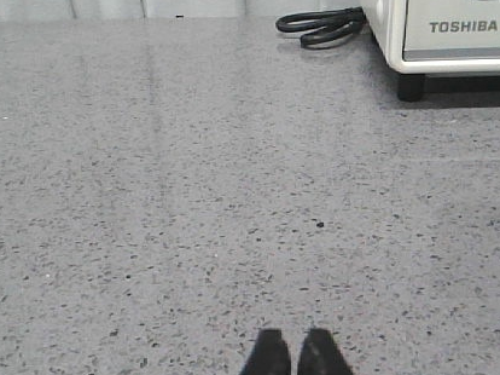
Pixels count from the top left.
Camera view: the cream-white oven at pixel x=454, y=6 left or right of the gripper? Right.
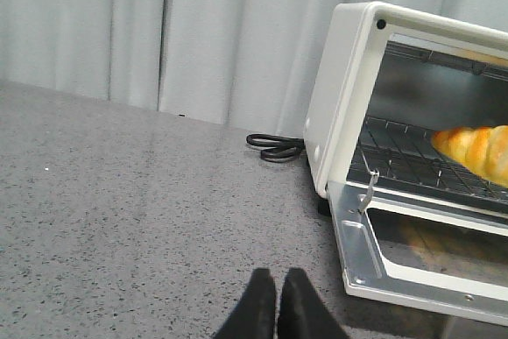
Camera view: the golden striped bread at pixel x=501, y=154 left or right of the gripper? Right.
